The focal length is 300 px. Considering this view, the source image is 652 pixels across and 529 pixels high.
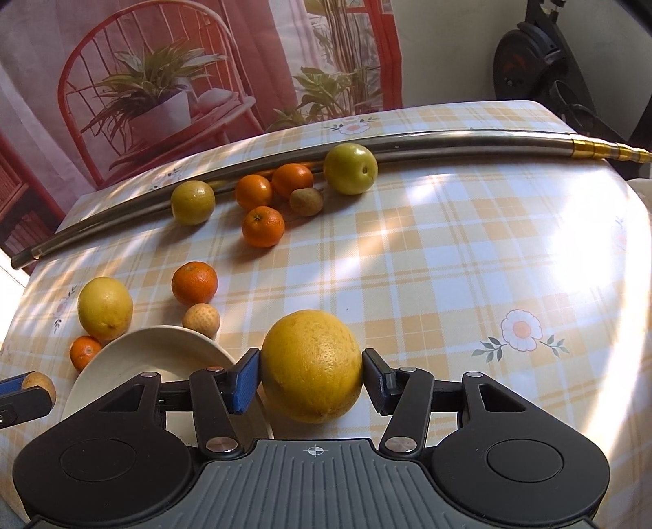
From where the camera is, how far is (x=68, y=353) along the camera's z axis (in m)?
0.249

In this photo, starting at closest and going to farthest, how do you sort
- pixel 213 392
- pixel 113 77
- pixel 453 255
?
pixel 213 392, pixel 453 255, pixel 113 77

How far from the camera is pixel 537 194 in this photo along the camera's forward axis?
0.728 feet

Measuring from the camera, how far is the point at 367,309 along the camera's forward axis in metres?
0.204

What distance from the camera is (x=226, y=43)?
19.69 inches

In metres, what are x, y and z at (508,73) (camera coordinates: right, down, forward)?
(0.747, -0.809, 0.765)

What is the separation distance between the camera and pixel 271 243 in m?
0.250

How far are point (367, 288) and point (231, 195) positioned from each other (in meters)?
0.194

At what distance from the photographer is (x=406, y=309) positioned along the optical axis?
19.7 centimetres

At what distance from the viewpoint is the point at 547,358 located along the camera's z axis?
14.9cm

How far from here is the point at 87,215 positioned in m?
0.426

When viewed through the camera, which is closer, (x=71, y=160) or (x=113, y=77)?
(x=113, y=77)

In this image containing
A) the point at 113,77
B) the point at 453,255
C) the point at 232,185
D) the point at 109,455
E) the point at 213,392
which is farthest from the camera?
the point at 113,77

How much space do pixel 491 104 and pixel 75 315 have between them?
637 mm

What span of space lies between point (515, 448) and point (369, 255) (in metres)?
0.190

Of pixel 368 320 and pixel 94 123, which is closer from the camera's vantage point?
pixel 368 320

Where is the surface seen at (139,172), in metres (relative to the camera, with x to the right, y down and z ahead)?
(-0.408, -0.264, 0.598)

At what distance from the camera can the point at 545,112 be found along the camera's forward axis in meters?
0.308

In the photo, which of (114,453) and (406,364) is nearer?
(114,453)

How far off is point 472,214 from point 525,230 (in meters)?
0.049

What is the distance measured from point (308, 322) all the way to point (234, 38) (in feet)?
2.293

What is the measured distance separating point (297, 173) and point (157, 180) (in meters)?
0.274

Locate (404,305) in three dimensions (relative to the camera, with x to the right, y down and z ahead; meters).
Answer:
(0.062, 0.014, 0.199)
